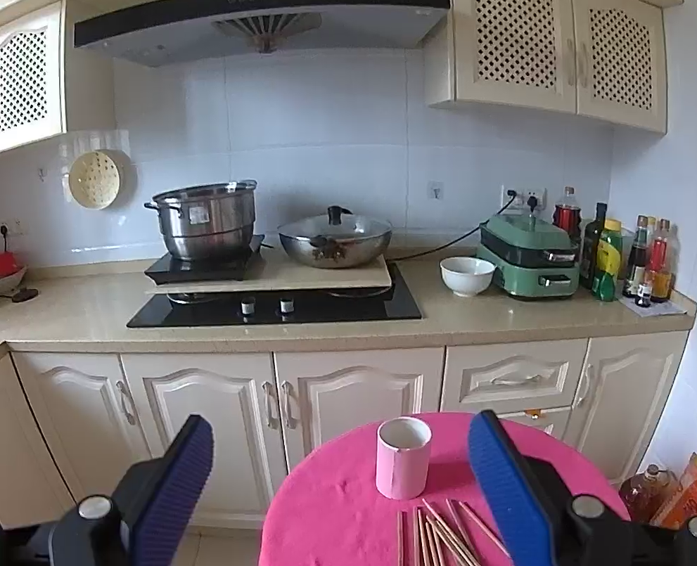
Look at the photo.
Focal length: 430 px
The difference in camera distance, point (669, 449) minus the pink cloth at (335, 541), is 20.4 inches.
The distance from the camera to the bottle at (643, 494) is 39.4 inches.
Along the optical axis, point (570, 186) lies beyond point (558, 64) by 17.2 inches.
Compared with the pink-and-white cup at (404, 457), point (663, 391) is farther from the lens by 20.2 inches.
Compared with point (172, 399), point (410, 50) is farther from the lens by 10.0 inches.
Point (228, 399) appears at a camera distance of 40.5 inches.
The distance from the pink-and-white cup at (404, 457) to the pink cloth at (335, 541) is 6.2 inches.
